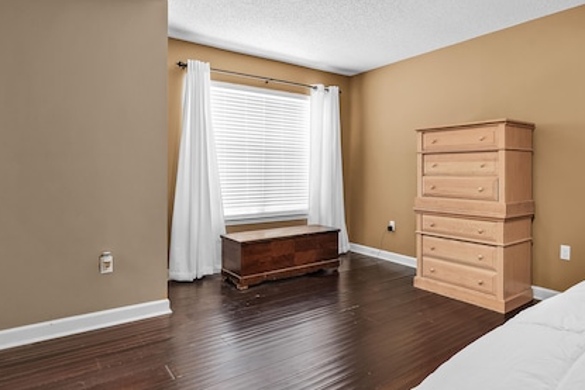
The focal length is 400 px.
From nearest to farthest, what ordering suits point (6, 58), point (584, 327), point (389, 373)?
point (584, 327)
point (389, 373)
point (6, 58)

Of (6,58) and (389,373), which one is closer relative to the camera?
(389,373)

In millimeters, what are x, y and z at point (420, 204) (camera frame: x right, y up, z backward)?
(1235, -87, -3681)

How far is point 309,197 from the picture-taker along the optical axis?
199 inches

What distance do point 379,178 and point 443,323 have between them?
7.89 ft

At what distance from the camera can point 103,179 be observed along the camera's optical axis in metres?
3.01

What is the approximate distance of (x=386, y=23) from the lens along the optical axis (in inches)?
134

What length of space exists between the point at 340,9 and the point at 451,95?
1620 millimetres

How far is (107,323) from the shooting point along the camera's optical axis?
3.05 meters

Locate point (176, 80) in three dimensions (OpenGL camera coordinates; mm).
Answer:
(-1176, 1197, -4162)

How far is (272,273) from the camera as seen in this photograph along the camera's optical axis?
3973 mm

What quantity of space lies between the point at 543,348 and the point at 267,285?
10.1 ft

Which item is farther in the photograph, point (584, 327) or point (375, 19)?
point (375, 19)

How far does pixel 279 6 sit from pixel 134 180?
1790 mm

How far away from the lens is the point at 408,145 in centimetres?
457

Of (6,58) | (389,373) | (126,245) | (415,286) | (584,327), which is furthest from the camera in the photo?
(415,286)

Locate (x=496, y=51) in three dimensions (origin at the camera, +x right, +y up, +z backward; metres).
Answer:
(1.97, 1.38, -3.50)

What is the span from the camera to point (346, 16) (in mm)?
3276

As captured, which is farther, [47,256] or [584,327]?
[47,256]

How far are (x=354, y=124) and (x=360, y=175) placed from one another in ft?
2.33

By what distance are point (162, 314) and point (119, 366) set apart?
2.57ft

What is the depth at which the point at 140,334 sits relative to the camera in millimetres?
2902

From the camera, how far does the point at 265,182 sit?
188 inches
